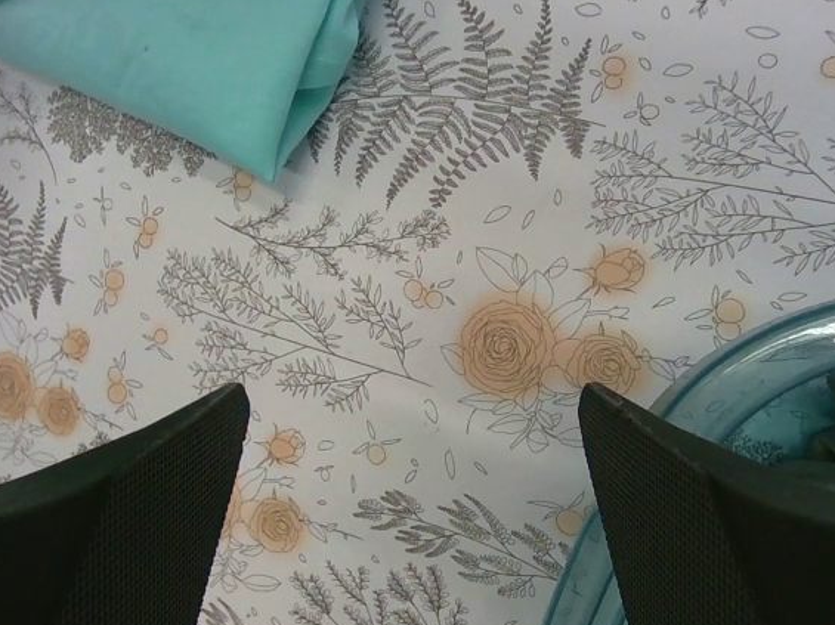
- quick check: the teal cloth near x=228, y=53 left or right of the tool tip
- For the teal cloth near x=228, y=53, it's left.
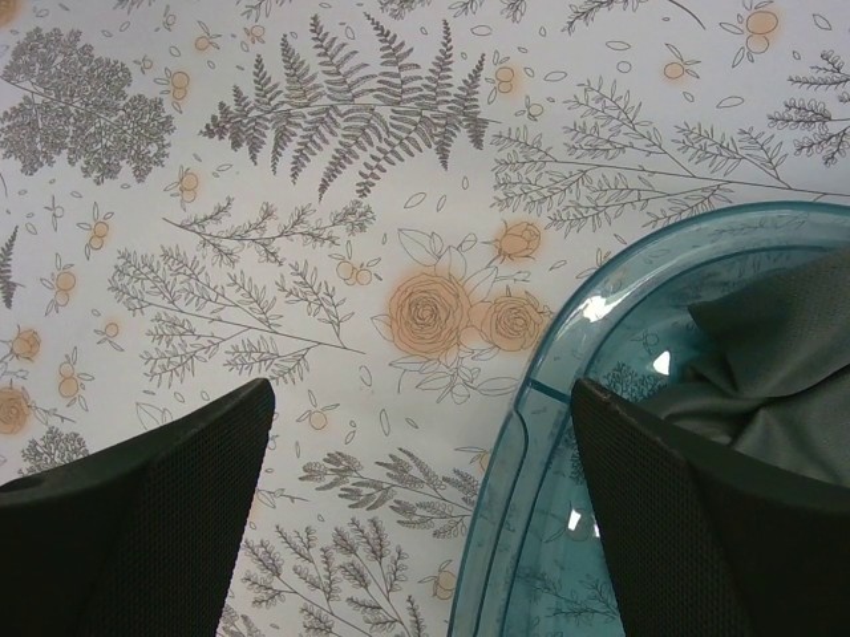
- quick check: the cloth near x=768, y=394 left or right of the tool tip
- For the cloth near x=768, y=394, it's right.
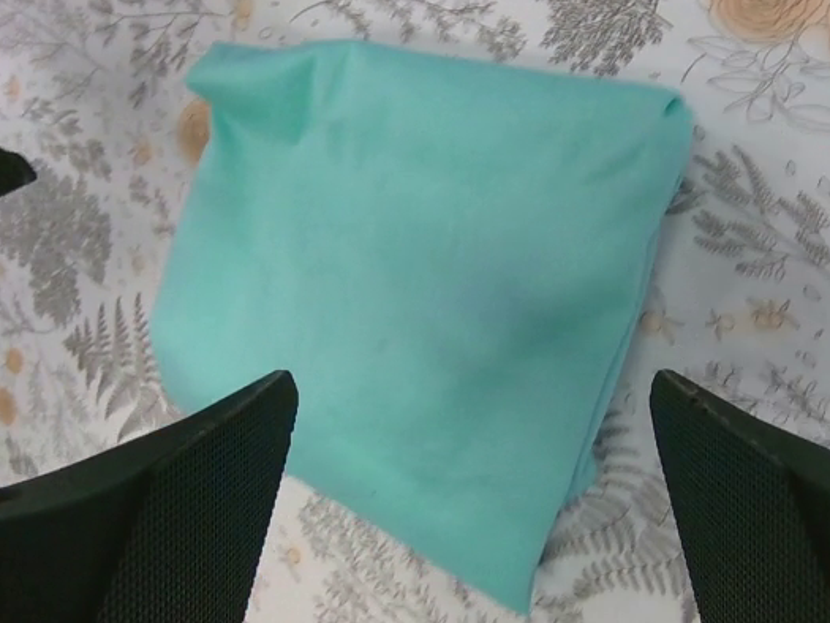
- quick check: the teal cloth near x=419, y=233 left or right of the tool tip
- For the teal cloth near x=419, y=233, it's left.
